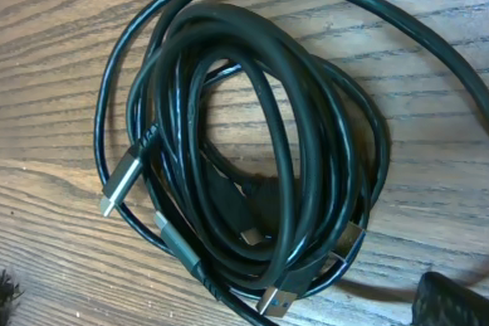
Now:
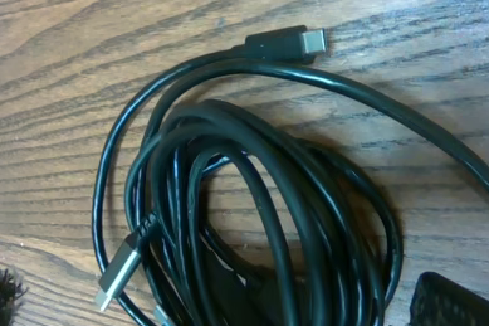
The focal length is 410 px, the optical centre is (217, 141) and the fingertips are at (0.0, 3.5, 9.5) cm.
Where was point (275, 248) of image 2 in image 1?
[275, 139]
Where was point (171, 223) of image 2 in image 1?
[172, 134]
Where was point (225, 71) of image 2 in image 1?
out of view
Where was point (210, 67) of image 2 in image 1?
out of view
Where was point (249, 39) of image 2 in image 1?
out of view
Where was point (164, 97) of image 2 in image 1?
[165, 13]
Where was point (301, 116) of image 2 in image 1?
[298, 30]
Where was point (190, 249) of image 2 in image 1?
[189, 157]
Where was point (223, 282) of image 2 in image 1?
[220, 188]
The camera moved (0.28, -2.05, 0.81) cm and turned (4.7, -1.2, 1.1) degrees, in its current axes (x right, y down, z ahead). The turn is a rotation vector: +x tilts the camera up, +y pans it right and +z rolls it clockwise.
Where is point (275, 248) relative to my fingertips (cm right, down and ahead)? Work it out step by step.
Match in image 1: (275, 139)
Lens distortion: small
Without the rotation = (275, 139) rotated by (-4.7, 1.2, -1.1) degrees = (284, 172)
Parallax in y = 172 - 248 = -76 px
Pixels from centre = 172 - 141 = 31 px
Depth = (focal length × move down - pixels from centre × move ahead) / parallax = (410 × (-2.05) - 31 × 0.81) / (-76) = (-840.5 - 25.11) / (-76) = -865.61 / (-76) = 11.4 cm
Right of the camera = (x - centre x) × depth / focal length = (275 - 217) × 11.4 / 410 = 1.6 cm
Down from the camera = (y - centre y) × depth / focal length = (248 - 141) × 11.4 / 410 = 3.0 cm
From the fingertips = (right, down, depth) - fingertips = (1.6, 3.0, 11.4) - (0.0, 3.5, 9.5) = (1.6, -0.5, 1.9) cm
Between the fingers? no
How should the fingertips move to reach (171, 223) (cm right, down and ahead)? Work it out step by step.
Match in image 1: (172, 134)
Lens distortion: small
Without the rotation = (172, 134) rotated by (-4.7, 1.2, -1.1) degrees = (181, 168)
Parallax in y = 168 - 223 = -55 px
Pixels from centre = 168 - 141 = 27 px
Depth = (focal length × move down - pixels from centre × move ahead) / parallax = (410 × (-2.05) - 27 × 0.81) / (-55) = (-840.5 - 21.87) / (-55) = -862.37 / (-55) = 15.7 cm
Right of the camera = (x - centre x) × depth / focal length = (171 - 217) × 15.7 / 410 = -1.8 cm
Down from the camera = (y - centre y) × depth / focal length = (223 - 141) × 15.7 / 410 = 3.1 cm
From the fingertips = (right, down, depth) - fingertips = (-1.8, 3.1, 15.7) - (0.0, 3.5, 9.5) = (-1.8, -0.4, 6.2) cm
Between the fingers? no
